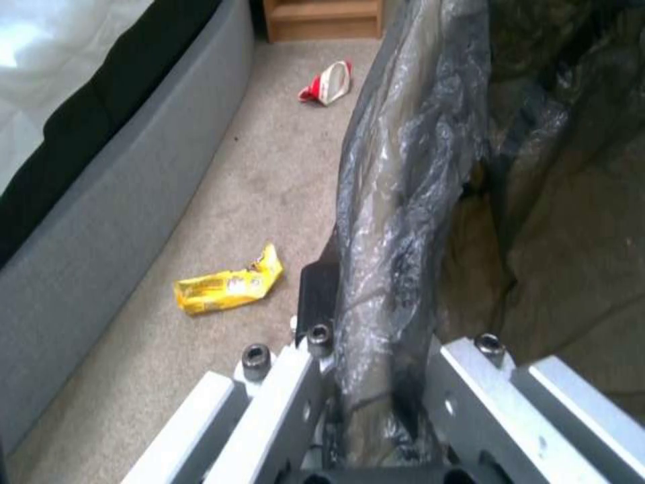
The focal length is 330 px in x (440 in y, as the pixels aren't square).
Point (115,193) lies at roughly 0.560m from the camera.
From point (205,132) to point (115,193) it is 0.276m.
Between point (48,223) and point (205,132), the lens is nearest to point (48,223).
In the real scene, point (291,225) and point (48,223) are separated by 0.398m, point to point.
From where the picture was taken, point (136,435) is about 0.497m away.
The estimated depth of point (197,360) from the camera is 0.550m.
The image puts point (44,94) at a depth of 0.406m.
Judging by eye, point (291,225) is 0.688m from the camera.
